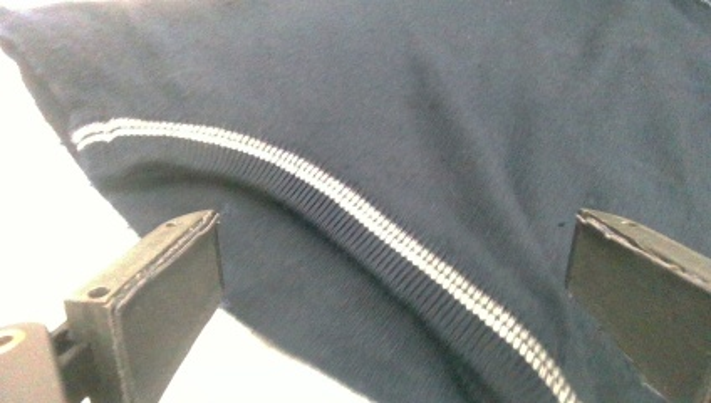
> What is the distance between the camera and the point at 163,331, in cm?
Roughly 7.2 centimeters.
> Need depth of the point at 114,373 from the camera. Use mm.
Roughly 60 millimeters.
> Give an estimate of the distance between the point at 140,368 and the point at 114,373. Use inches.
Roughly 0.2 inches.
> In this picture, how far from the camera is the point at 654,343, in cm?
Roughly 7.0 centimeters.
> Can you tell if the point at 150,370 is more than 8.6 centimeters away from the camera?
No.
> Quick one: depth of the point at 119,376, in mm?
Roughly 60 millimeters.
